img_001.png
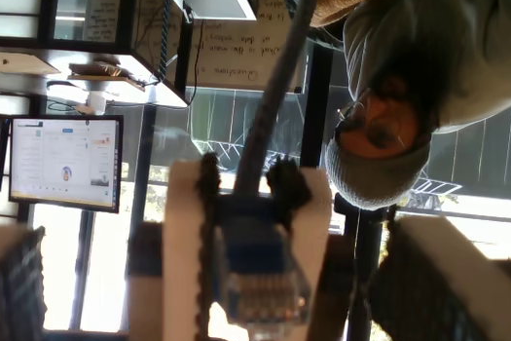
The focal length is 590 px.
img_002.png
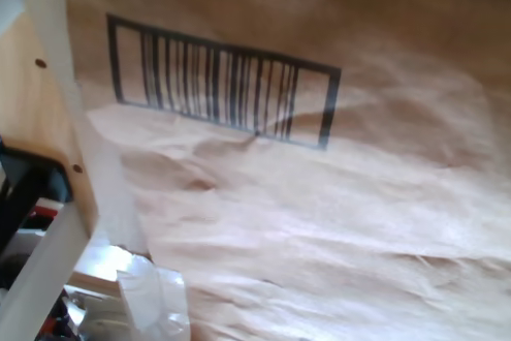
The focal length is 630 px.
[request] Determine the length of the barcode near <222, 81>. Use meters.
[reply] 0.08 meters
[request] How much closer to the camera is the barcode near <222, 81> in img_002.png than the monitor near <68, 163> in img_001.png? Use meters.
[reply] 1.89 meters
